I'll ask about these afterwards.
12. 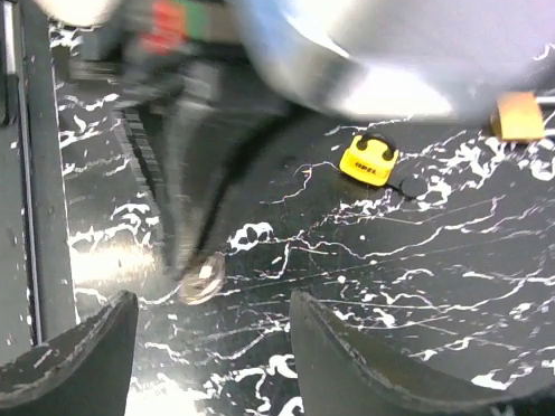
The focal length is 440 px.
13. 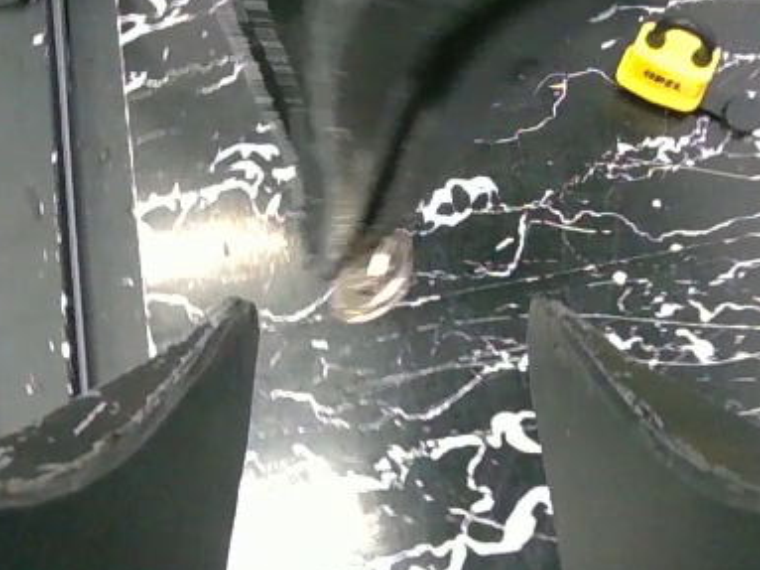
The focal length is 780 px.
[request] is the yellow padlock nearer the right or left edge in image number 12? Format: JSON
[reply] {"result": "right"}
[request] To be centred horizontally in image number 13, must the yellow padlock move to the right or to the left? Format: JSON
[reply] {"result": "left"}
